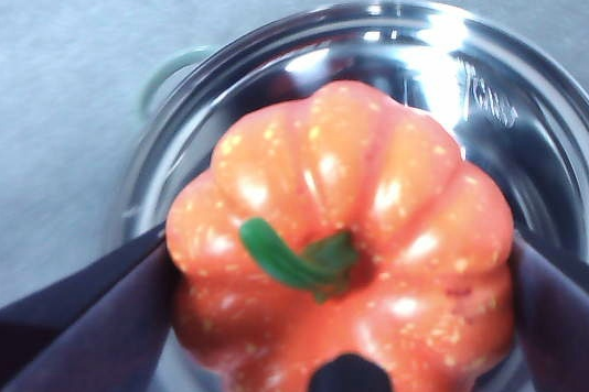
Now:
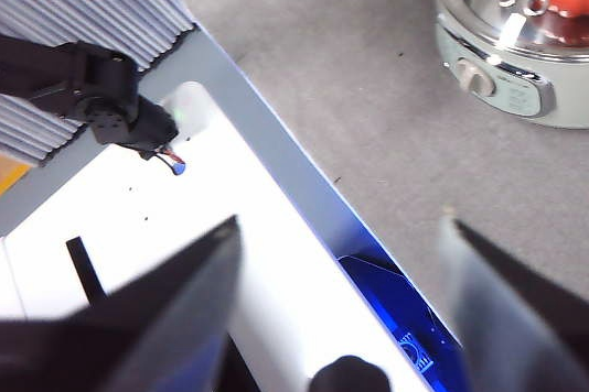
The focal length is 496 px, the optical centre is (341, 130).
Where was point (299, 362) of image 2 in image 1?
out of view
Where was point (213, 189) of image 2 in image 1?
out of view
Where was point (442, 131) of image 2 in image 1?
out of view
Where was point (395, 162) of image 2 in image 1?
out of view
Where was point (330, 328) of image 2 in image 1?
out of view
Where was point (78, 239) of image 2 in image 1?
out of view
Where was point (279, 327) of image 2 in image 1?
out of view
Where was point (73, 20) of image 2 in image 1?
out of view
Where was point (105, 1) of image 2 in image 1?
out of view
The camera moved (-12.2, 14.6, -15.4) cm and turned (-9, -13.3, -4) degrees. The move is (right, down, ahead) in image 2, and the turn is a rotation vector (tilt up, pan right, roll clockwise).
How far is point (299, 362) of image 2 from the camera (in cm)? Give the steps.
Same point in image 1: out of view, so can't triangulate
Depth ~ 45.4 cm
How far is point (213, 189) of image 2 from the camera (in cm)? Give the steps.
Same point in image 1: out of view, so can't triangulate
Depth ~ 56.0 cm
